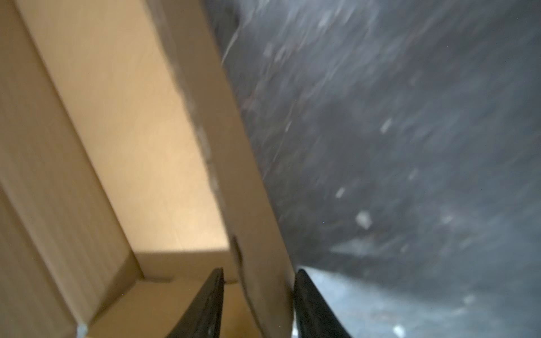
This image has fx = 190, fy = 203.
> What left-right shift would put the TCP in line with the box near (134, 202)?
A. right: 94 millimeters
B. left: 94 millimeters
B.
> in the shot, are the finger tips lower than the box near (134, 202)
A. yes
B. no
A.
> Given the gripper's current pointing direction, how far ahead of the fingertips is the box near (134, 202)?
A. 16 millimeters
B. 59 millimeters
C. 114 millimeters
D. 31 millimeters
B.
